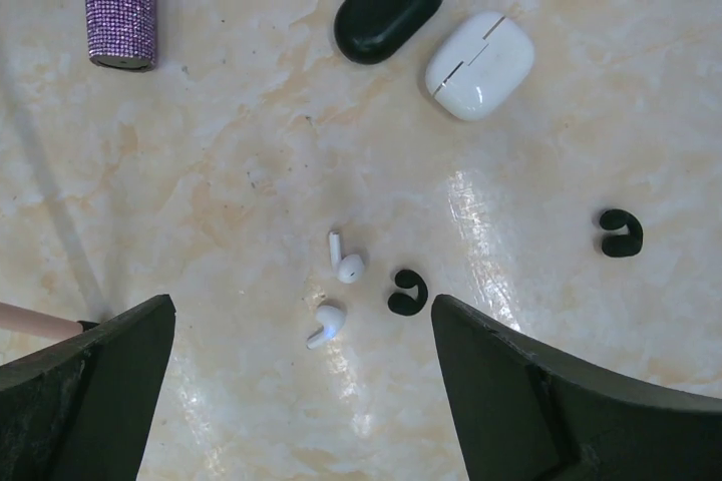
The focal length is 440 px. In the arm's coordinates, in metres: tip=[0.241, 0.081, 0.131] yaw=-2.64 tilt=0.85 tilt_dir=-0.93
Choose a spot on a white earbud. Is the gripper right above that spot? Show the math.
White earbud: pixel (347, 266)
Spot straight below the gripper: (335, 272)
Offset right in the image ≈ 0.007 m
Offset up in the image ≈ 0.004 m
Image right, in the arm's axes = (cos(yaw), sin(yaw)) = (cos(-2.64), sin(-2.64)) = (-0.877, -0.481)
Image up, in the arm's axes = (-sin(yaw), cos(yaw)) = (0.481, -0.877)
Move = offset right × image right + offset up × image up = 0.007 × (-0.877, -0.481) + 0.004 × (0.481, -0.877) = (-0.004, -0.007) m
Goal = tip + move = (0.241, 0.081) + (-0.004, -0.007) = (0.237, 0.074) m
Distance to move = √((-0.004)² + (-0.007)²) = 0.008 m
Lined up (within 0.02 m)? 0.008 < 0.02, so yes
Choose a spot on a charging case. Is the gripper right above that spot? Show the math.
Charging case: pixel (480, 64)
Spot straight below the gripper: (335, 272)
Offset right in the image ≈ 0.077 m
Offset up in the image ≈ 0.112 m
Image right, in the arm's axes = (cos(yaw), sin(yaw)) = (cos(-2.64), sin(-2.64)) = (-0.877, -0.481)
Image up, in the arm's axes = (-sin(yaw), cos(yaw)) = (0.481, -0.877)
Move = offset right × image right + offset up × image up = 0.077 × (-0.877, -0.481) + 0.112 × (0.481, -0.877) = (-0.014, -0.135) m
Goal = tip + move = (0.241, 0.081) + (-0.014, -0.135) = (0.227, -0.054) m
Distance to move = √((-0.014)² + (-0.135)²) = 0.136 m
Lined up (within 0.02 m)? 0.136 ≥ 0.02, so no
